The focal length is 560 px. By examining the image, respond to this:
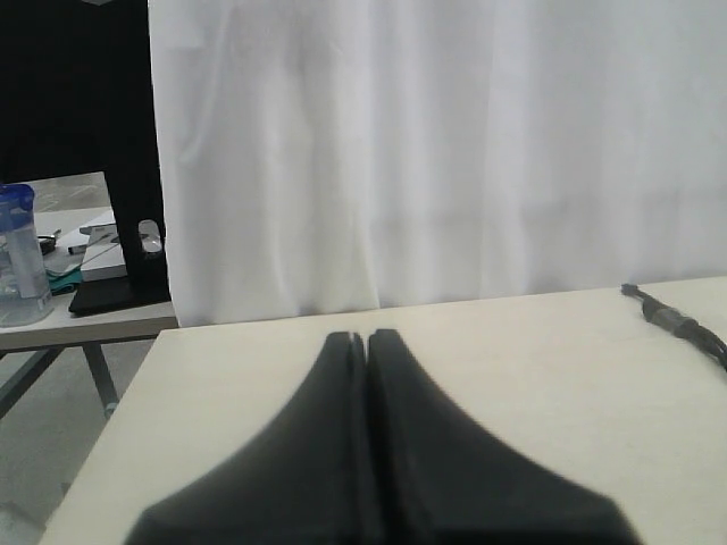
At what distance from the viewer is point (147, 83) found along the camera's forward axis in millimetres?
759

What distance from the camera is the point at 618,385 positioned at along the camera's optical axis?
52.5 centimetres

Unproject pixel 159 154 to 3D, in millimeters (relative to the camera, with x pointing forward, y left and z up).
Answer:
(643, 232, 106)

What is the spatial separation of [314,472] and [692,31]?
74.2 centimetres

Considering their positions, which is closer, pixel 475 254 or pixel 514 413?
pixel 514 413

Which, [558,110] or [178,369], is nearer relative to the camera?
[178,369]

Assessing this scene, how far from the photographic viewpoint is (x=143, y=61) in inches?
29.42

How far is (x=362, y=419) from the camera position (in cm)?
9.7

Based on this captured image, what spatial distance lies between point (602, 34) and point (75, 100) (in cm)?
67.5

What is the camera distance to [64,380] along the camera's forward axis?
1745 millimetres

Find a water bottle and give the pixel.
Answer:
(17,256)

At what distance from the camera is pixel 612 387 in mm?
522

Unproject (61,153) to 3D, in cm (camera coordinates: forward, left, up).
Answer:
(80.0, 42.5, 13.2)

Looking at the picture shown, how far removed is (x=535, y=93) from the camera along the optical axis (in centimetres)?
64.9

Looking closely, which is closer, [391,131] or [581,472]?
[581,472]

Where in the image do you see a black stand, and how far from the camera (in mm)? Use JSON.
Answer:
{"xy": [126, 274], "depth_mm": 904}

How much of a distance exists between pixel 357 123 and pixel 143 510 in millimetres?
428

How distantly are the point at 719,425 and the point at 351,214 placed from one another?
0.41 m

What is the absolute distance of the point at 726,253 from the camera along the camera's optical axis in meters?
0.74
